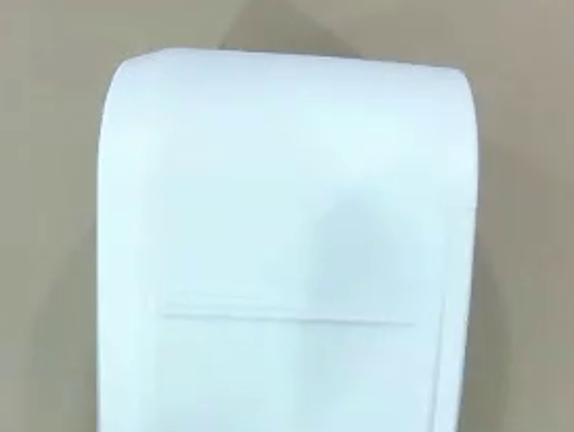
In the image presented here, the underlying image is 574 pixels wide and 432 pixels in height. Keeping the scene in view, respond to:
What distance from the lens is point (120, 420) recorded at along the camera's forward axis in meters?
0.09

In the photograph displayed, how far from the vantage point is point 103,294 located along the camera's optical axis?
0.09m

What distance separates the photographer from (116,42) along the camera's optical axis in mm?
160

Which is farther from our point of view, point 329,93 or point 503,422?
point 503,422

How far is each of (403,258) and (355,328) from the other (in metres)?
0.01

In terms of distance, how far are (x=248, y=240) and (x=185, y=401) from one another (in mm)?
22

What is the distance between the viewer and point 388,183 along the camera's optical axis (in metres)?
0.09

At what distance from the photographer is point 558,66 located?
0.16m

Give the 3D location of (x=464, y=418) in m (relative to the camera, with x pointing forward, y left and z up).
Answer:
(0.166, -0.041, -0.045)

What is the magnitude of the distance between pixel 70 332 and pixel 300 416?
0.09m

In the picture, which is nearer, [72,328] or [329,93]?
[329,93]

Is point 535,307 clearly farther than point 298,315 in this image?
Yes

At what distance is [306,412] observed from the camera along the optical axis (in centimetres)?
9.3

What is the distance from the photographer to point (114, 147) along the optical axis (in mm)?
94

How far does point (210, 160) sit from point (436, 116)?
28mm

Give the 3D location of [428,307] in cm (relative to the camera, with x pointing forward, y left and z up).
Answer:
(9.2, -1.8, -1.1)

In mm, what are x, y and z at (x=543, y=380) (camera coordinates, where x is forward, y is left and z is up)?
(164, -59, -36)

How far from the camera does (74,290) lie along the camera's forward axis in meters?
0.17

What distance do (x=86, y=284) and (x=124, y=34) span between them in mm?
56

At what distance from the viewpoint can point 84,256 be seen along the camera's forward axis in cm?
16.6
